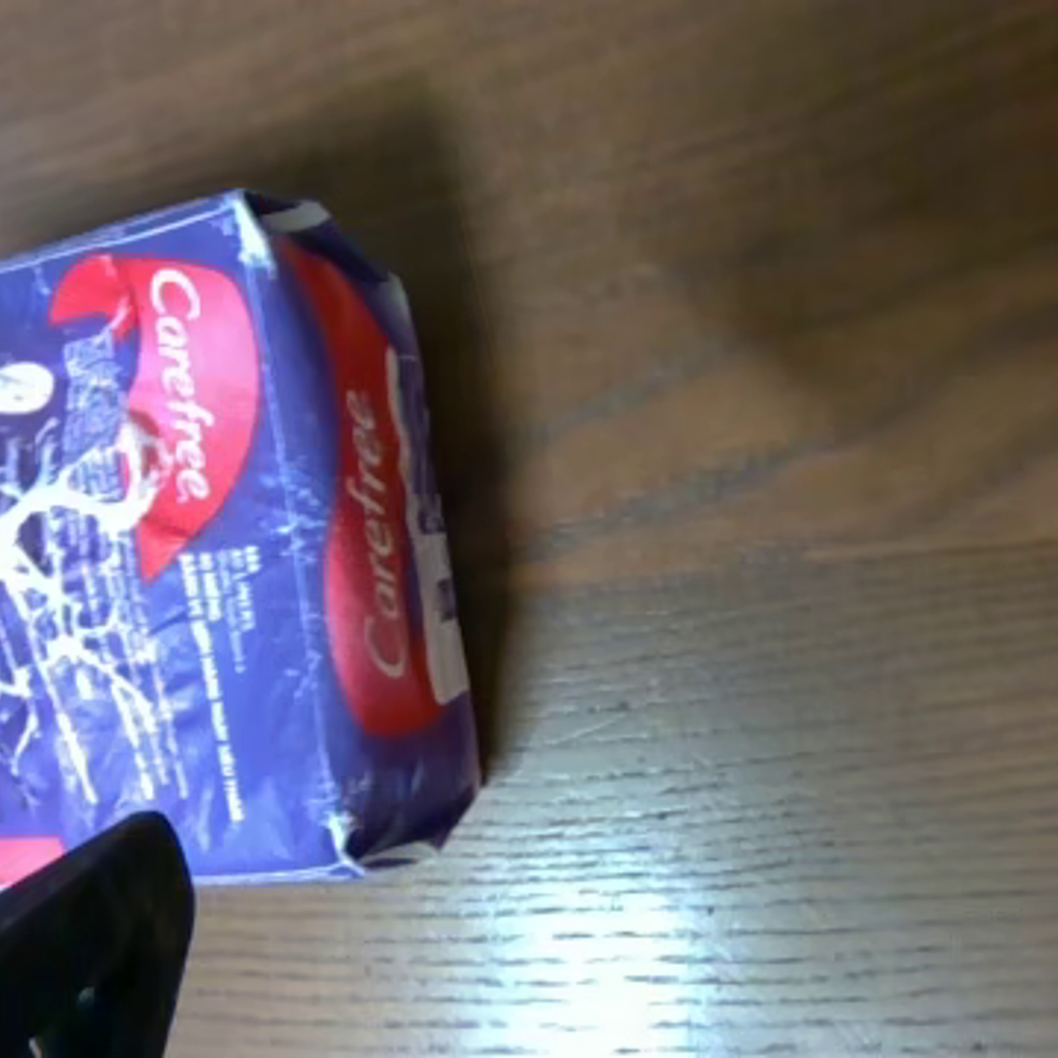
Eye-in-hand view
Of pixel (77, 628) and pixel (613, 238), pixel (77, 628) is higher.
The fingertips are 11.0 centimetres off the work surface.
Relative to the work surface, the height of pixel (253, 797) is 5.5 centimetres.
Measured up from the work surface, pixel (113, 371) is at 5.7 centimetres.
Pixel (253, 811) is 5.5 centimetres above the work surface.
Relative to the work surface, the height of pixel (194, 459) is 5.6 centimetres.
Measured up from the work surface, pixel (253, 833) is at 5.5 centimetres.
